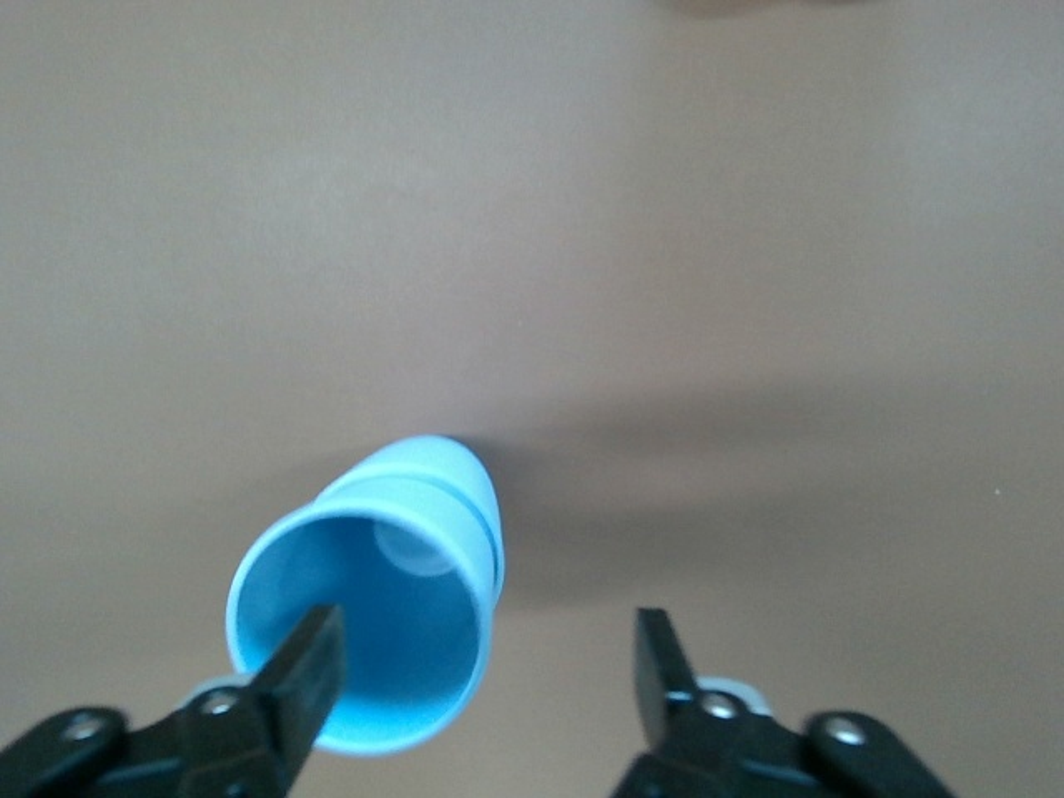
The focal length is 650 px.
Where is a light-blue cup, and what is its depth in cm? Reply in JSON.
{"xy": [396, 544], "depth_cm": 32.2}
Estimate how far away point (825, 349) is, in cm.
33.5
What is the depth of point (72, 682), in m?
0.356
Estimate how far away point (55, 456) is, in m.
0.335
